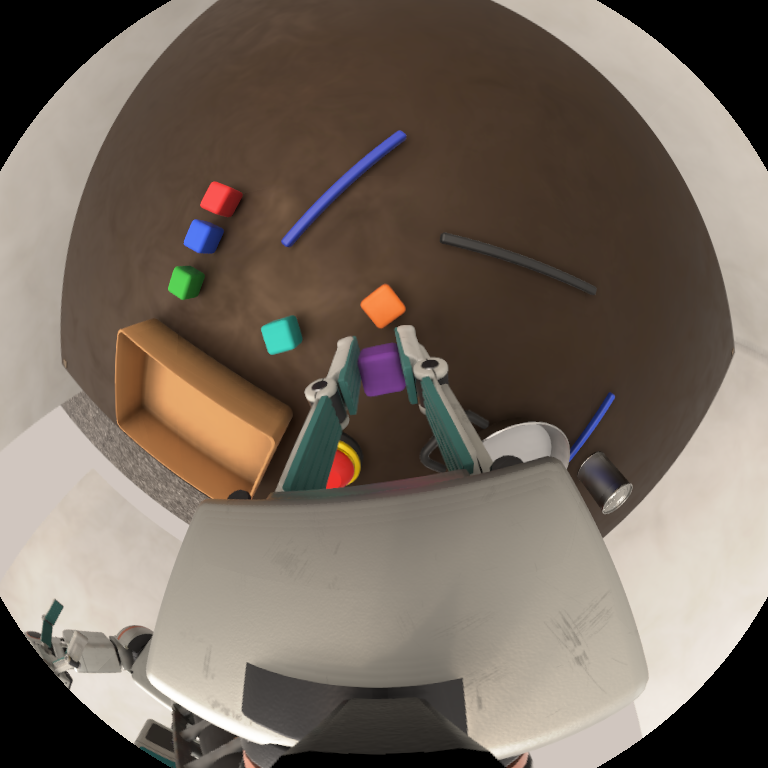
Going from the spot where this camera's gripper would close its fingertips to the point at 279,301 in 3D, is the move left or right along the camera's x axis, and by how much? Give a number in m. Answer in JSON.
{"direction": "left", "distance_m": 0.095}

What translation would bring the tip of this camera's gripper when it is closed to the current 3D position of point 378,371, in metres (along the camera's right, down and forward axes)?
(0.000, 0.009, -0.005)

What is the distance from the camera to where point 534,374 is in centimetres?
25.4

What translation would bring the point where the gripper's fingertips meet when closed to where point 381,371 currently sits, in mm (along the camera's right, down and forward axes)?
(2, 9, -5)

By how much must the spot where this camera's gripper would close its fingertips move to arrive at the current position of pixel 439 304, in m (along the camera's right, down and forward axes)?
(0.054, -0.055, 0.057)

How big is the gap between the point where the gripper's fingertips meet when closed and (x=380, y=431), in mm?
130

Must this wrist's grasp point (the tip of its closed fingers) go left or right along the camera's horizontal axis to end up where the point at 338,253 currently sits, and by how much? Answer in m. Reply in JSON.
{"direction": "left", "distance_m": 0.037}

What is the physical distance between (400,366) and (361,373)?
0.083 ft

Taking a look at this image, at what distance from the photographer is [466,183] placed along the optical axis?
18.2 centimetres

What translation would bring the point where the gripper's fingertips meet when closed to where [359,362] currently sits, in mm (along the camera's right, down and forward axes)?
(-12, 3, -6)

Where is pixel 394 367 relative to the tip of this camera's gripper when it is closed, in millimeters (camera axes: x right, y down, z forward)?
(10, 6, -6)

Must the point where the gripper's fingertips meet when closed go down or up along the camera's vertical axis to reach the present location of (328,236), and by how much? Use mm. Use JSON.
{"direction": "up", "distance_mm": 113}

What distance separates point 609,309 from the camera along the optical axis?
220 mm

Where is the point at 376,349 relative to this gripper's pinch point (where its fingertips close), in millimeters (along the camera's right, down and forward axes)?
(-2, -6, 4)

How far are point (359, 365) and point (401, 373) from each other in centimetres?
2.7

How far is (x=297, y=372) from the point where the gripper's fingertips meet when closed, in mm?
119

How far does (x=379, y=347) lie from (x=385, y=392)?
3.1cm

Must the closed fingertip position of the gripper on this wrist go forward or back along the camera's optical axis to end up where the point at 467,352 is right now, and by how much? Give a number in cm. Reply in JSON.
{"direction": "forward", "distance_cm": 7.4}

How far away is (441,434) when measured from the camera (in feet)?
0.321

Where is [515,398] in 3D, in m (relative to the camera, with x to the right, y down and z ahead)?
(0.144, 0.016, 0.265)
